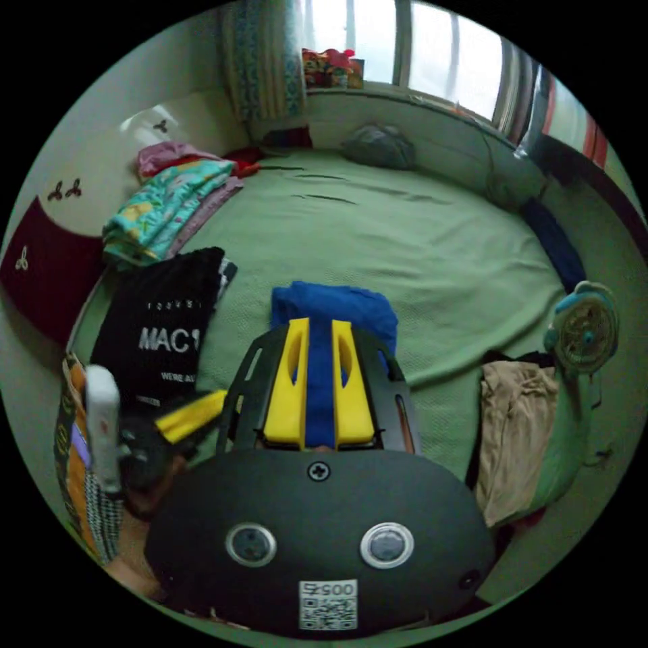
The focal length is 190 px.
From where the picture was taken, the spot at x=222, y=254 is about 41.0 centimeters away.
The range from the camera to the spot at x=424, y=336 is 41.4 centimeters.
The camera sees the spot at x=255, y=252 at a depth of 52.8 centimeters.
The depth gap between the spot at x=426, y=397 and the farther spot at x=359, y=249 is 17.3 centimeters.
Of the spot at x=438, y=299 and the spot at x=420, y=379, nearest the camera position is the spot at x=420, y=379.
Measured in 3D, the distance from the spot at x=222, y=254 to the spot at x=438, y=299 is 57.0 centimeters.
